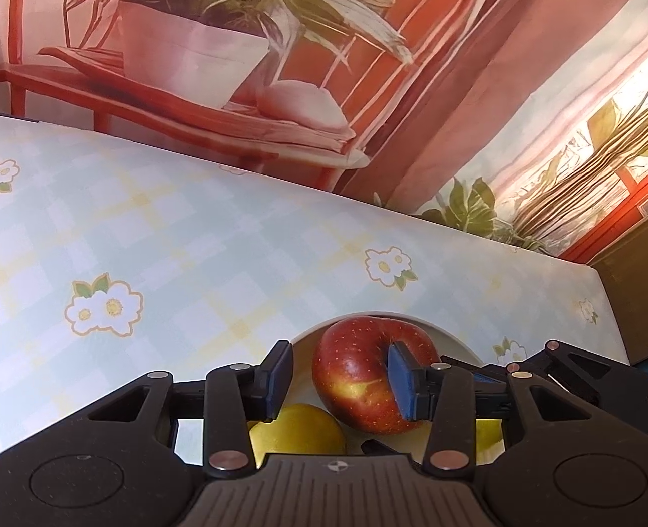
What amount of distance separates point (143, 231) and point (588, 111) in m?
0.455

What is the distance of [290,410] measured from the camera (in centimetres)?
15.7

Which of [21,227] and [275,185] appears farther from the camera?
[275,185]

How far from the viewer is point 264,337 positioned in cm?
21.5

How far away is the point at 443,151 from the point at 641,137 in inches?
11.08

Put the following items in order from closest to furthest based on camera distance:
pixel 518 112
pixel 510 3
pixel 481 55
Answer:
pixel 510 3, pixel 481 55, pixel 518 112

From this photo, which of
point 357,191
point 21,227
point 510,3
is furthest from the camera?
point 357,191

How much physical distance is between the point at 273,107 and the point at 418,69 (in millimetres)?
138

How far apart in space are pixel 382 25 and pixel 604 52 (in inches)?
9.27

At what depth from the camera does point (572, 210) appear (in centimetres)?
46.9

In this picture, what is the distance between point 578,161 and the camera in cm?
38.7

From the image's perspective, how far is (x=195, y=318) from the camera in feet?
0.667

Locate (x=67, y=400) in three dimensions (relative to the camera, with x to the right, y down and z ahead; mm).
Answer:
(-132, 70, 150)

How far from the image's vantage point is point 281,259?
9.75 inches

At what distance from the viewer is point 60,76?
277 millimetres

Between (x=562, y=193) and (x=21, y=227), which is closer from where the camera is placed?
(x=21, y=227)

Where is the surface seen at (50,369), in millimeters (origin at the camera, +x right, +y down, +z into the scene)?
(-144, 55, 153)

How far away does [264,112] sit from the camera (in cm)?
33.1

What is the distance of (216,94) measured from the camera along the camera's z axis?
1.016 feet

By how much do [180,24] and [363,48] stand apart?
157 mm

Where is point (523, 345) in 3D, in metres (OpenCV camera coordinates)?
(0.181, 0.076, 0.303)

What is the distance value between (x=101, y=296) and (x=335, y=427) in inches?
5.65

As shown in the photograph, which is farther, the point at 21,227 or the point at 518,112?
the point at 518,112
